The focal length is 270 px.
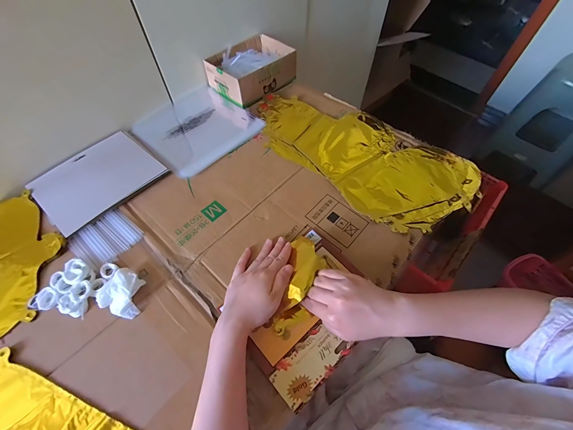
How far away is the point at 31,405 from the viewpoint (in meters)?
0.312

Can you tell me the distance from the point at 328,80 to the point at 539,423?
145.8 centimetres

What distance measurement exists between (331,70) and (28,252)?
1.386 metres

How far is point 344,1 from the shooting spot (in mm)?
1125

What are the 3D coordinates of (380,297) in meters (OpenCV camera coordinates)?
(0.116, 0.102, 0.330)

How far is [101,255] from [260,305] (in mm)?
276

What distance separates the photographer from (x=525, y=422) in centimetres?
24.5

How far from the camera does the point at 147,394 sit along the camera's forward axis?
0.326 meters

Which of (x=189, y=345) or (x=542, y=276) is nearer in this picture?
(x=189, y=345)

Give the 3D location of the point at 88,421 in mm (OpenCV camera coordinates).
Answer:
(-227, 237, 308)

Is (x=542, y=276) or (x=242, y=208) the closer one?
(x=242, y=208)

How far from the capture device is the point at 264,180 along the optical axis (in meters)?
0.511

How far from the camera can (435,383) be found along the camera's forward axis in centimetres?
41.1

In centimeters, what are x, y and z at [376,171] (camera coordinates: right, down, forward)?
(17.6, -8.4, 52.2)

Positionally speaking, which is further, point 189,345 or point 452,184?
point 452,184

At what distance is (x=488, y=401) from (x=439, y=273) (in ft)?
1.380

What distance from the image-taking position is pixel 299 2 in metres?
0.751

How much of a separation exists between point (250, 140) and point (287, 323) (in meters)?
0.379

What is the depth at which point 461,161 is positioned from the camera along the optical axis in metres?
0.543

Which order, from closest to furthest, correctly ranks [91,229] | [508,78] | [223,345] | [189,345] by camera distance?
[223,345] → [189,345] → [91,229] → [508,78]

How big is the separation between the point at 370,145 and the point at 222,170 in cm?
31.0

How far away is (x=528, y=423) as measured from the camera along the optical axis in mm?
242

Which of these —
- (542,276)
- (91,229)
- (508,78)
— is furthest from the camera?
(508,78)
